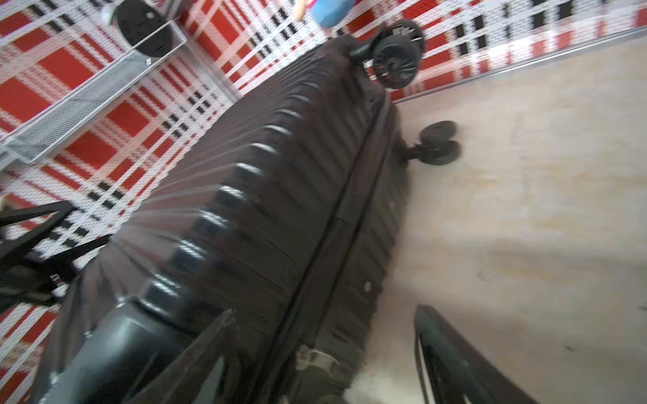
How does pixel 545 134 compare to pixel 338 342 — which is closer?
pixel 338 342

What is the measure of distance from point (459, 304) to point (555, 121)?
10.42 inches

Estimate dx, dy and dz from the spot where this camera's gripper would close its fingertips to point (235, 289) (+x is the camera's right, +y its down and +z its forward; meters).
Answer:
(-0.053, -0.001, 0.040)

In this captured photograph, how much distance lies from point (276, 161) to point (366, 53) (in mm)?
174

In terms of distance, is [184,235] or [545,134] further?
[545,134]

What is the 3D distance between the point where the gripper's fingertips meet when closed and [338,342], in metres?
0.130

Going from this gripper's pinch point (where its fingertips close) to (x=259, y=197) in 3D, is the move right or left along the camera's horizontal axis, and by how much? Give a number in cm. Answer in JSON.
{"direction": "left", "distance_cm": 4.3}

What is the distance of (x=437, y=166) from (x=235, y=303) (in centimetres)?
34.5

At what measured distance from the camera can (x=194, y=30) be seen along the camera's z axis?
67.0cm

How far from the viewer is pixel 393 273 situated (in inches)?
11.54

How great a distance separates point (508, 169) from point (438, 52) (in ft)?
0.948

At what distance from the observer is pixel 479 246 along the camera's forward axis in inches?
10.10

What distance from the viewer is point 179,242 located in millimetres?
131

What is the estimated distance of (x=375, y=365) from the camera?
9.57 inches

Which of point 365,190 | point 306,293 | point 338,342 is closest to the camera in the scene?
point 306,293

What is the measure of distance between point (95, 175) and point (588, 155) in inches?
37.65

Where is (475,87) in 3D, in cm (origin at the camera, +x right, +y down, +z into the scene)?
(29.1, -20.0, 43.2)

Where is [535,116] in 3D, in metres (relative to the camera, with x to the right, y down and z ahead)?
(0.299, -0.109, 0.318)

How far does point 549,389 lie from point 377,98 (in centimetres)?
29.0

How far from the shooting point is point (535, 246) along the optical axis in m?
0.227

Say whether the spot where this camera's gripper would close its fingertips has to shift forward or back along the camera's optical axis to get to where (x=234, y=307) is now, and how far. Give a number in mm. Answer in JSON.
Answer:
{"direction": "forward", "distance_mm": 38}

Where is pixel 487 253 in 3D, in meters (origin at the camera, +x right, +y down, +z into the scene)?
(0.180, 0.055, 0.248)

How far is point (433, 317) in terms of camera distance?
0.087m

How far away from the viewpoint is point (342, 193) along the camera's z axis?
0.693 feet

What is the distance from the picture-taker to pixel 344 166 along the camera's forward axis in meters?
0.217

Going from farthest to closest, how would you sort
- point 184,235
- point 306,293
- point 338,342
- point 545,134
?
point 545,134
point 338,342
point 306,293
point 184,235

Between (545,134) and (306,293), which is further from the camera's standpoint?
(545,134)
